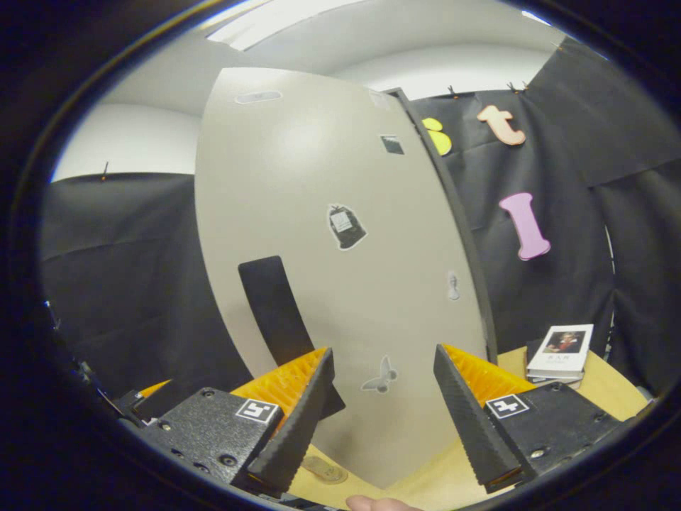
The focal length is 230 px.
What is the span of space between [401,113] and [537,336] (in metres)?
1.074

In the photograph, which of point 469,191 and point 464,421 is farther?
point 469,191

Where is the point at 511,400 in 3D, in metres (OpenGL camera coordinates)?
(0.065, -0.067, -0.054)

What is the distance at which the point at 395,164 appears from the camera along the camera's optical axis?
291mm

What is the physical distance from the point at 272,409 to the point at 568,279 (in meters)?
1.122

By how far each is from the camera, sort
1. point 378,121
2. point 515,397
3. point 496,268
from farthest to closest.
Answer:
point 496,268, point 378,121, point 515,397

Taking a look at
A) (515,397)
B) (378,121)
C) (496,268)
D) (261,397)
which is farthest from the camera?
(496,268)

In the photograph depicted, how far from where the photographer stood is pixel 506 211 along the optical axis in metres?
0.749

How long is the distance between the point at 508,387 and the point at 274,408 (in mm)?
105

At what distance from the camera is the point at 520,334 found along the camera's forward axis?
695mm

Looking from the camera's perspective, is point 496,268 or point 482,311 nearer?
point 482,311

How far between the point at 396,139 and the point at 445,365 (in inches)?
13.79

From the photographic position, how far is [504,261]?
74.9 cm

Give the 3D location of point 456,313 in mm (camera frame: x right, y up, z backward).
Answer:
(172, -99, -302)

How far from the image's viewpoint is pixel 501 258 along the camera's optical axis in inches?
29.70

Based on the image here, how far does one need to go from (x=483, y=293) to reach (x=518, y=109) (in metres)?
1.180

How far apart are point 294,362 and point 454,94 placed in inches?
55.96

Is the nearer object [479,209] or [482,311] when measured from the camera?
[482,311]

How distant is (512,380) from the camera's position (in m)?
0.072

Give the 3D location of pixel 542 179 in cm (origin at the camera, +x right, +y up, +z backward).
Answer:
(85.7, 39.8, -65.2)

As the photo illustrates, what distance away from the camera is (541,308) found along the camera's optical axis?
2.169ft

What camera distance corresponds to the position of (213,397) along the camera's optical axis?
0.224ft

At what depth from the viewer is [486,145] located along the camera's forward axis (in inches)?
30.59
